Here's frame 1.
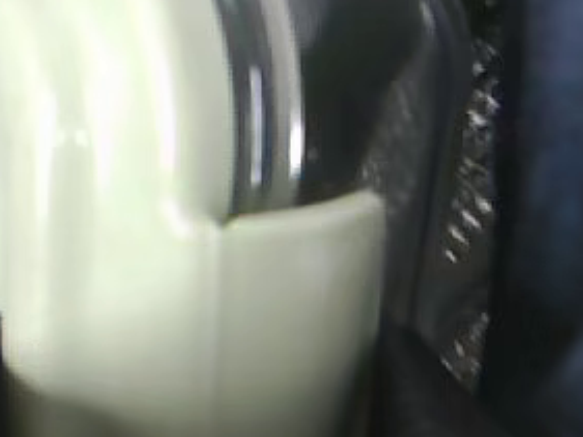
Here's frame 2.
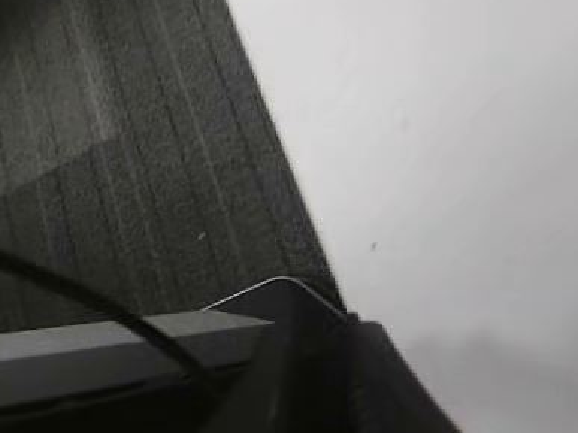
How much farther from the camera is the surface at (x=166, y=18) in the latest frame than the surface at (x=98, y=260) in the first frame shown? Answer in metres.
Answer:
1.124 m
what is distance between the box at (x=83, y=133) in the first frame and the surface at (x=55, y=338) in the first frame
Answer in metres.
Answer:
approximately 0.020 m
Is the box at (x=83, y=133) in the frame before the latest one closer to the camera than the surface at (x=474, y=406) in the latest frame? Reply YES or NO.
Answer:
YES
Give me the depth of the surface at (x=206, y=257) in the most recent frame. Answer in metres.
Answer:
approximately 1.041 m
